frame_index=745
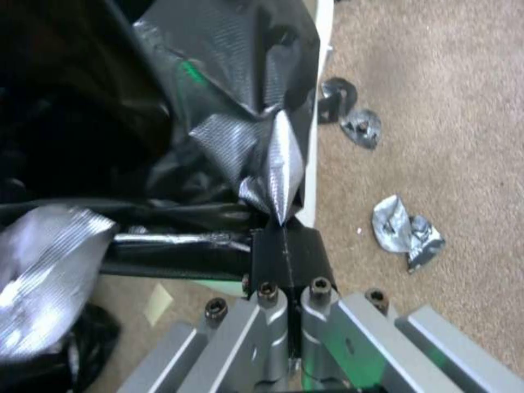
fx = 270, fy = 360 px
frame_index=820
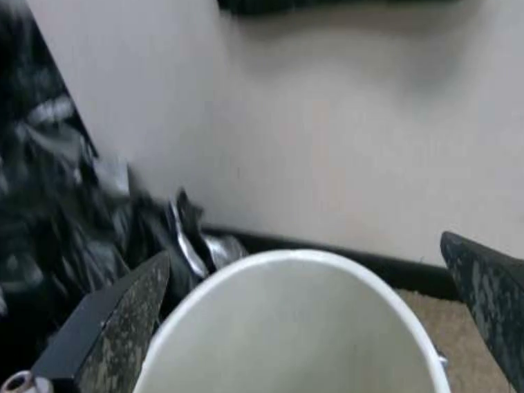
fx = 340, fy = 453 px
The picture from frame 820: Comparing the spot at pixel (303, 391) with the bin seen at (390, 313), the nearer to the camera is the bin seen at (390, 313).
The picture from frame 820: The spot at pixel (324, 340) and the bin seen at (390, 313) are 91 millimeters apart.
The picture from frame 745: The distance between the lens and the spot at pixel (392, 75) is 431 millimeters.
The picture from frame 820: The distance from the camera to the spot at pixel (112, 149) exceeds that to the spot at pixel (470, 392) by 289 millimeters.
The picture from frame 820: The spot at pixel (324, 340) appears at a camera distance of 352 millimeters.
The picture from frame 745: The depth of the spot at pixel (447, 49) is 423 millimeters.
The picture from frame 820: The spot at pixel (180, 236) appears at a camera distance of 585 millimeters.
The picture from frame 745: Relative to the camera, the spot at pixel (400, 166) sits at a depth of 382 millimeters.
